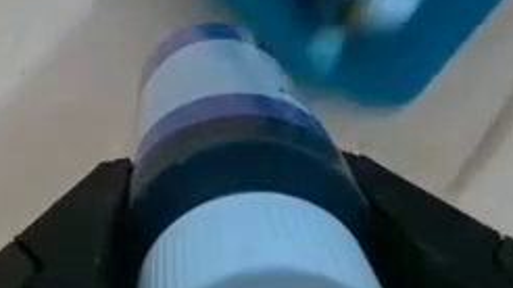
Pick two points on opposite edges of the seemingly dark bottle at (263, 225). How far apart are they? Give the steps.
Physical size: about 2.9 cm
Endpoints: (130, 229), (366, 222)
Apparent size = sqrt((366 - 130)^2 + (229 - 222)^2) = 236 px
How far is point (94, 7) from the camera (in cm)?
31.7
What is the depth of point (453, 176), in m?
0.343
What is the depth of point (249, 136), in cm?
8.9
